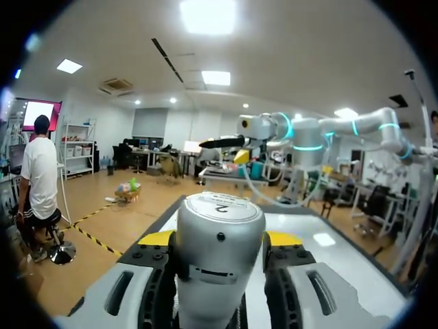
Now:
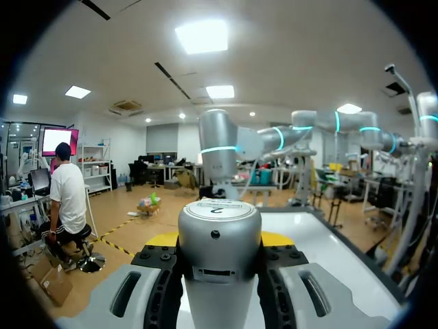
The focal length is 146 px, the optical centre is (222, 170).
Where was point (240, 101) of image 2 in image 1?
[235, 90]
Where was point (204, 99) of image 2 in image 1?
[198, 85]
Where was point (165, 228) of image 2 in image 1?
[142, 217]
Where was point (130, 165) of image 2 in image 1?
[114, 147]
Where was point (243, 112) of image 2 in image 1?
[236, 103]
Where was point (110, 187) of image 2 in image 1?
[91, 169]
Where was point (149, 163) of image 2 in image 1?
[134, 147]
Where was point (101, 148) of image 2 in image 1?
[86, 128]
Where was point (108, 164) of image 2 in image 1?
[92, 145]
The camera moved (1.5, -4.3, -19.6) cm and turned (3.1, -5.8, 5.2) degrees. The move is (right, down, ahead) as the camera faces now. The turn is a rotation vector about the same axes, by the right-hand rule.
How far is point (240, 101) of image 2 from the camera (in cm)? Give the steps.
Match in image 1: (235, 90)
Lens distortion: too large to triangulate
Depth by eye: about 361.8 cm
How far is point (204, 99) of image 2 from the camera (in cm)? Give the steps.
Match in image 1: (198, 85)
Lens distortion: too large to triangulate
Depth by eye: about 358.1 cm
